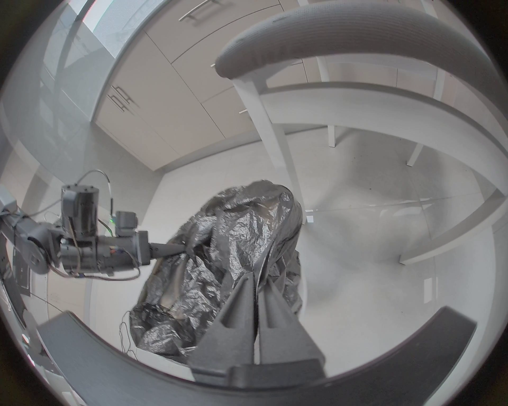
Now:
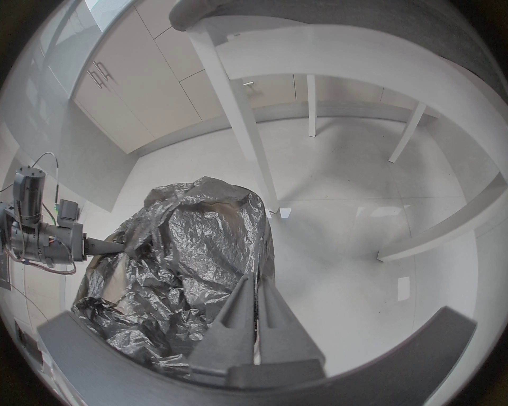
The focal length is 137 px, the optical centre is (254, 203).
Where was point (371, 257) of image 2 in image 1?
[393, 261]
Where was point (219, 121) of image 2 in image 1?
[241, 137]
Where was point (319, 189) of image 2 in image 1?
[343, 199]
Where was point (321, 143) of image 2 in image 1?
[341, 153]
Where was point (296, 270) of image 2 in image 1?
[325, 276]
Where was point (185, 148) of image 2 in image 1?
[210, 163]
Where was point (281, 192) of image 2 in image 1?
[309, 204]
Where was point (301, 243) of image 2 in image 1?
[329, 251]
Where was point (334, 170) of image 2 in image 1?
[356, 179]
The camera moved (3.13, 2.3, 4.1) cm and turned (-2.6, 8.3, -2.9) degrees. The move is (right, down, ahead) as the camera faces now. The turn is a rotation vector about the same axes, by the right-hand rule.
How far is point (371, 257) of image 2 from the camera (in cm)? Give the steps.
Match in image 1: (393, 261)
Lens distortion: too large to triangulate
Depth ≈ 27.7 cm
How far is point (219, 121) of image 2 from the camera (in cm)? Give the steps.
Match in image 1: (241, 137)
Lens distortion: too large to triangulate
Depth ≈ 64.5 cm
